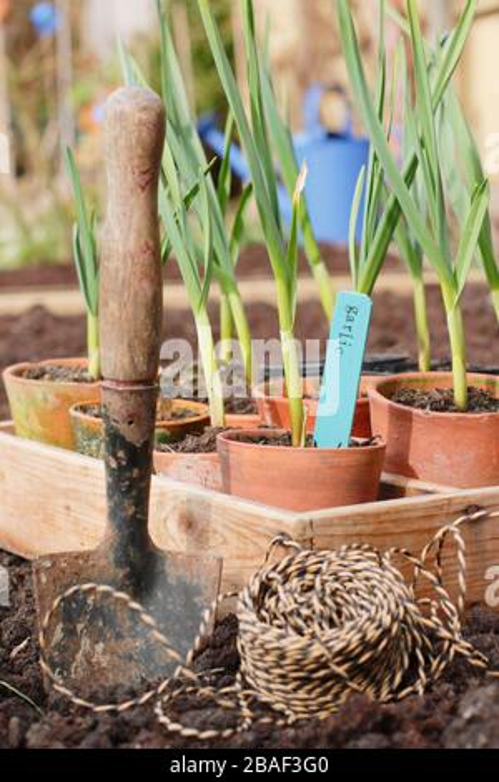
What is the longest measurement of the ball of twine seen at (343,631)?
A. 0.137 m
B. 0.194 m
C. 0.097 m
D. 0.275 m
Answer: C.
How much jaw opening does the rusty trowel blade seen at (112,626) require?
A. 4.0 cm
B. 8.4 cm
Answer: B.
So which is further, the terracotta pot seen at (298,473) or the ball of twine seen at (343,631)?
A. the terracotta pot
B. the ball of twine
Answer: A.
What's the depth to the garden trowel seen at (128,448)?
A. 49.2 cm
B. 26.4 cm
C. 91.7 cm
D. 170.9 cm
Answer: C.
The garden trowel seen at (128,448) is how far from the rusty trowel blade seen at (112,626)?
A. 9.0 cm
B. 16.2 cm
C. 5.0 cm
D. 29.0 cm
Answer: A.
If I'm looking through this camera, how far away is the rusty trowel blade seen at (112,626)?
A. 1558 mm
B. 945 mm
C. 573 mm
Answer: B.
